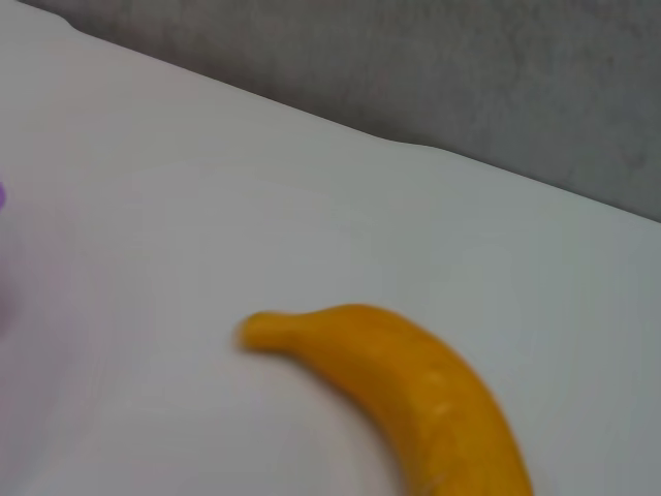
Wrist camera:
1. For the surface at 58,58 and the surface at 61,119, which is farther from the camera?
surface at 58,58
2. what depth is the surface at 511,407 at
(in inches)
11.5
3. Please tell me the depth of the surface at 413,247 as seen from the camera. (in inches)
15.8
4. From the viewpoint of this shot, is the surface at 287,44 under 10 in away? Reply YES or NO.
NO
